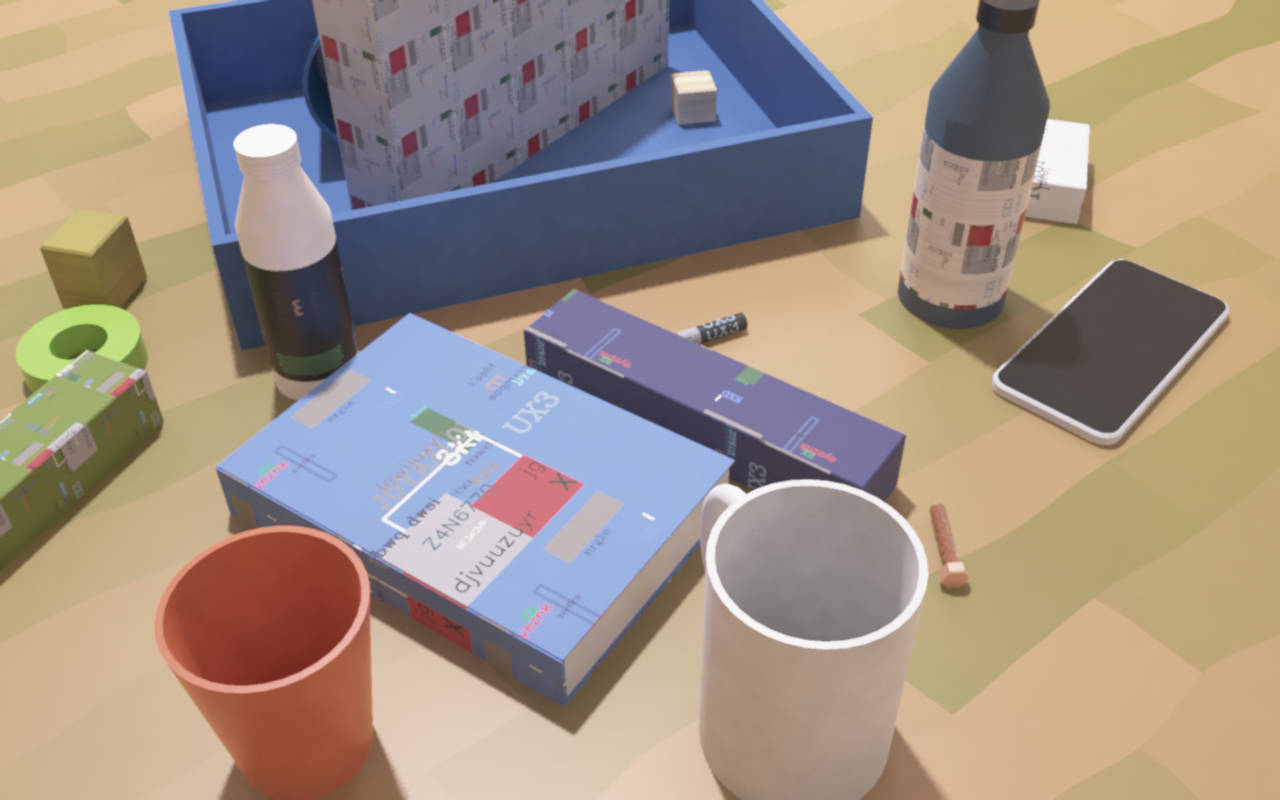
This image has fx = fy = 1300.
Is the mug located at [807, 590] less than 30 centimetres out from the lens?
(a) Yes
(b) No
b
What depth would a depth sensor at the camera report for the book located at [484, 499]?
(a) 92.2 centimetres
(b) 62.2 centimetres
(c) 28.3 centimetres
(d) 42.0 centimetres
b
camera to the battery located at [716, 329] distance pls
(a) 75.5 centimetres
(b) 162.1 centimetres
(c) 110.6 centimetres
a
Which sits closer to the camera, the bolt located at [947, 550] or the spot at [459, 167], in this frame?
(a) the spot at [459, 167]
(b) the bolt located at [947, 550]
b
distance from the mug located at [807, 590] to the battery located at [716, 329]?
(a) 23.2 centimetres
(b) 10.8 centimetres
a
20 centimetres: is the spot at [861, 669] farther than that from the camera?
(a) Yes
(b) No
a
Tell me the distance from the viewpoint to the spot at [200, 167].
(a) 292.4 centimetres
(b) 76.4 centimetres
(c) 149.4 centimetres
(d) 572.2 centimetres
b
Guess how far the spot at [272, 370] is from the lens.
(a) 72.6 centimetres
(b) 117.2 centimetres
(c) 45.0 centimetres
a
